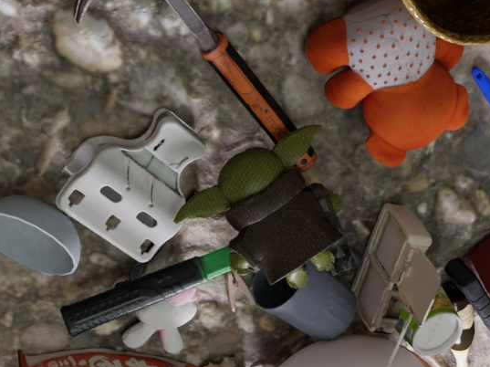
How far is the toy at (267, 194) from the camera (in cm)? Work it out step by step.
Edges: (178, 222), (317, 184)
Actual size ≈ 15.1 cm
Size in pixels = sqrt((317 - 178)^2 + (222 - 184)^2) = 144 px
Focal length ≈ 840 px
Distance = focal length * actual size / size in pixels = 840 * 15.1 / 144 = 88.1 cm
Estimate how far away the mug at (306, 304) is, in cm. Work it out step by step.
Edges: (256, 272), (349, 326)
Actual size ≈ 13.1 cm
Size in pixels = sqrt((349 - 256)^2 + (326 - 272)^2) = 108 px
Distance = focal length * actual size / size in pixels = 840 * 13.1 / 108 = 101.9 cm
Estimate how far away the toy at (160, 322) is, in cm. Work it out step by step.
Edges: (122, 340), (197, 307)
Actual size ≈ 9.7 cm
Size in pixels = sqrt((197 - 122)^2 + (340 - 307)^2) = 82 px
Distance = focal length * actual size / size in pixels = 840 * 9.7 / 82 = 99.4 cm
